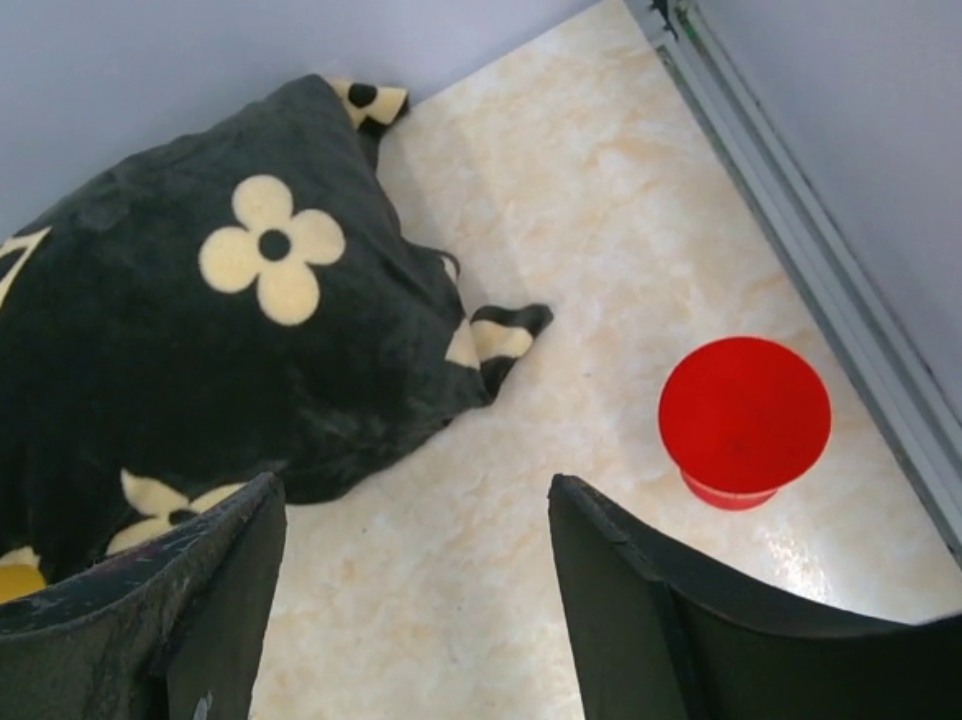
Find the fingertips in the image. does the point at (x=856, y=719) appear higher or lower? Lower.
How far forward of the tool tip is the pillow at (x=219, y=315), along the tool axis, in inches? About 10.0 inches.
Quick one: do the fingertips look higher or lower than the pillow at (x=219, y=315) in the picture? Lower.
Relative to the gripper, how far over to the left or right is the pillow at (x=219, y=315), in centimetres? 14.7 centimetres to the left.
